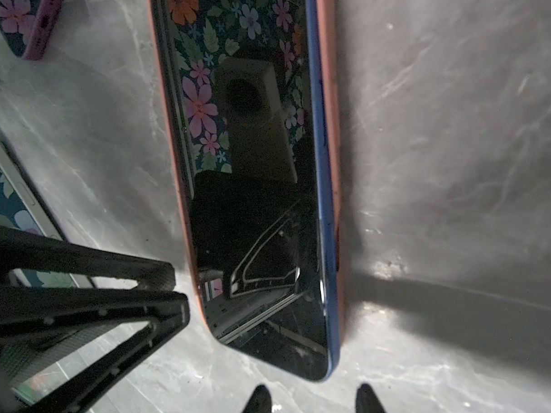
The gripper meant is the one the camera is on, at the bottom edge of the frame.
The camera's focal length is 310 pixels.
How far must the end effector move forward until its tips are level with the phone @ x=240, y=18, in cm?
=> 5.6
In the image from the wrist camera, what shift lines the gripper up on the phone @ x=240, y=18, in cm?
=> 2.0 left, 10.0 up
